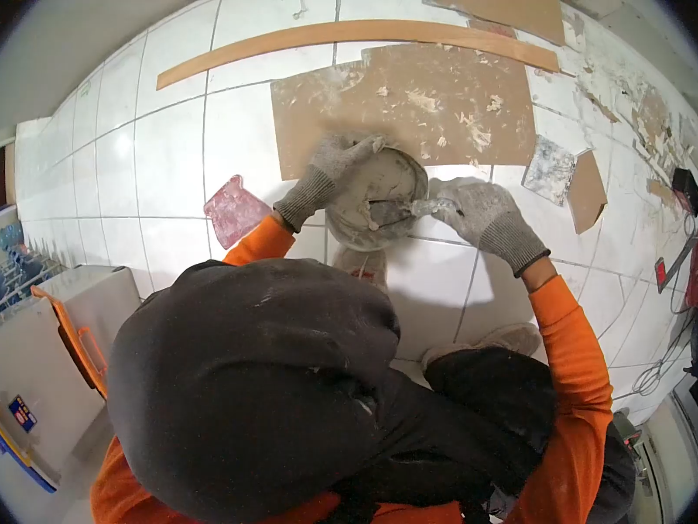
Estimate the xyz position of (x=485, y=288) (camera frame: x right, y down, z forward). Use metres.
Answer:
(0.284, 0.052, 0.505)

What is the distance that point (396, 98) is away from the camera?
401 millimetres

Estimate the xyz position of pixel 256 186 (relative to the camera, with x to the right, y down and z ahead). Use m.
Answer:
(-0.187, -0.155, 0.510)

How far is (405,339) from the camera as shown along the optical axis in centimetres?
57.5

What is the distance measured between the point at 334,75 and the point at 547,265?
0.461 metres

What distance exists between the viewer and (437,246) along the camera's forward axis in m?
0.493

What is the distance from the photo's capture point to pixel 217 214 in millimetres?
557

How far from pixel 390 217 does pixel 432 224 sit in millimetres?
82

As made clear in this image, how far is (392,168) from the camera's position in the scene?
42.4cm

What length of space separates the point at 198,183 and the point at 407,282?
521 mm

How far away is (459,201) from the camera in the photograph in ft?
1.162

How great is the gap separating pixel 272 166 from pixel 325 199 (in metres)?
0.216

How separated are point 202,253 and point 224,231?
10.4cm

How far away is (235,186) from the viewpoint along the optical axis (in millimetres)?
523

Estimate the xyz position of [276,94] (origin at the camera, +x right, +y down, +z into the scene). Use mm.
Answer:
(-138, -324, 431)

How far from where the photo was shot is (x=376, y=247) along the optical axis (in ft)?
1.508

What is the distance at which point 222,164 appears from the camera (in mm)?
511
